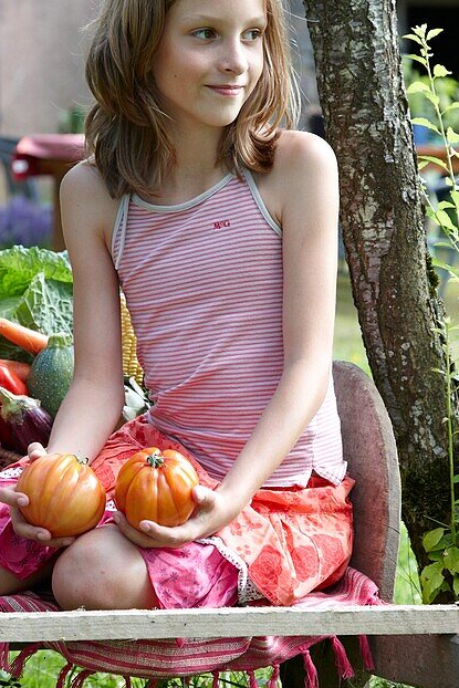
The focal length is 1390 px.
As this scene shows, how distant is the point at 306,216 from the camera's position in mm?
2221

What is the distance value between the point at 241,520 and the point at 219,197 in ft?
1.77

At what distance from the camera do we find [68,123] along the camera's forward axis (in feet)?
38.1

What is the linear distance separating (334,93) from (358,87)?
0.15 feet

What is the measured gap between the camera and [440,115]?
2215 millimetres

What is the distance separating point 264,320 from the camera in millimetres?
2269

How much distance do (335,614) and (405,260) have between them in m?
0.69

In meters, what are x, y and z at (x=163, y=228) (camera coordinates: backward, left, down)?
(-2.32, 0.11, -0.19)

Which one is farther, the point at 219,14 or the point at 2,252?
the point at 2,252

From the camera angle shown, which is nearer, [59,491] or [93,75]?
[59,491]

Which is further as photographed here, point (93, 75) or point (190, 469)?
point (93, 75)

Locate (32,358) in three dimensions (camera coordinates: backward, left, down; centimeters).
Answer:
(-283, 40, 3)

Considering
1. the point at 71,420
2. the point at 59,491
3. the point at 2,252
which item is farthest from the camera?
the point at 2,252

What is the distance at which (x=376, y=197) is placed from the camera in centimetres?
236

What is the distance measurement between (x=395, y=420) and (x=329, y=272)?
326 mm

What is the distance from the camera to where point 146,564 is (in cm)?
198

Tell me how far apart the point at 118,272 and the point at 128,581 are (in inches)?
24.3

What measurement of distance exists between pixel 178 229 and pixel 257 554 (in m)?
0.57

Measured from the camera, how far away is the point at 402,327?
2.38 m

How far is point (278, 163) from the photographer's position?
7.48 feet

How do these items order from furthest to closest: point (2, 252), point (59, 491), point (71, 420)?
point (2, 252)
point (71, 420)
point (59, 491)

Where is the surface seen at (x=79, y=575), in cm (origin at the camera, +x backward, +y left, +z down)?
(-196, 21, 33)

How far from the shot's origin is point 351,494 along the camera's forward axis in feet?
7.61
